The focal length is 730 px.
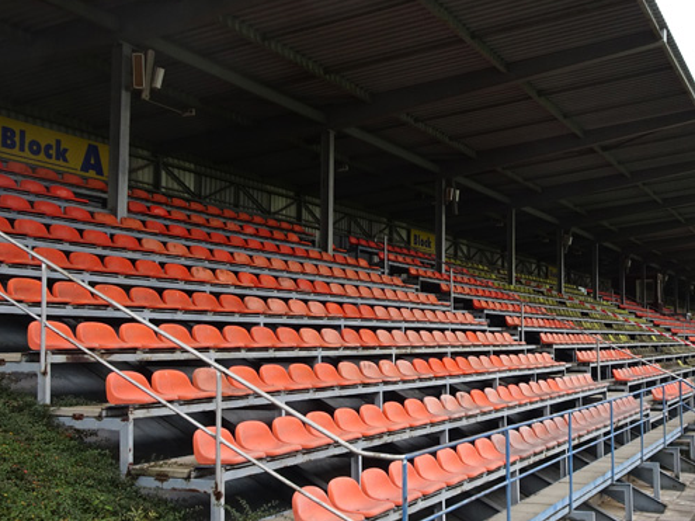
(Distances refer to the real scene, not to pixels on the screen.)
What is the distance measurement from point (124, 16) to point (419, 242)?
1688 centimetres

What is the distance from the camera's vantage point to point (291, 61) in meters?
12.6

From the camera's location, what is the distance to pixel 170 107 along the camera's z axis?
44.0ft

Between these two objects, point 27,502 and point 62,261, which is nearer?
point 27,502

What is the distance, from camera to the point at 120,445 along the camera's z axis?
553cm

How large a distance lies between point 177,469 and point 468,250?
2591cm

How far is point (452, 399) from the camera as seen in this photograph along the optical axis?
9.65m

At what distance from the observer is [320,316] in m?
10.8

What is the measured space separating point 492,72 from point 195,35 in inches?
200

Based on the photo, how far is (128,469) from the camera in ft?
17.7

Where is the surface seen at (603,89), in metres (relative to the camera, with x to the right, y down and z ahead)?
(5.16, -3.47, 14.34)

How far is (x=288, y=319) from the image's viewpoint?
986cm

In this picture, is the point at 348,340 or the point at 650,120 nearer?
the point at 348,340

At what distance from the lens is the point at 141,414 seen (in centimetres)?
560

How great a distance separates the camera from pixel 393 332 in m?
11.6

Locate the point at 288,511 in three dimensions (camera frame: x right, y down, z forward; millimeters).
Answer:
(-448, 1964, 5757)

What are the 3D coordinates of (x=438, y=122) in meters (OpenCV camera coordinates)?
(2.05, -3.06, 16.19)

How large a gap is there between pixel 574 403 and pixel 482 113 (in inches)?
252

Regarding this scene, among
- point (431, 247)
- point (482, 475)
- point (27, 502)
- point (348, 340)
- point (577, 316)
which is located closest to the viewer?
point (27, 502)

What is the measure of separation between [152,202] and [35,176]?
2.30 m

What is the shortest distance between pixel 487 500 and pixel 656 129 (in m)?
11.2

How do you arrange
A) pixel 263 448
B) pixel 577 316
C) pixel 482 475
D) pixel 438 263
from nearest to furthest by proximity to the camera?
1. pixel 263 448
2. pixel 482 475
3. pixel 438 263
4. pixel 577 316

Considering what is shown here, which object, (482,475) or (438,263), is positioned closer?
(482,475)
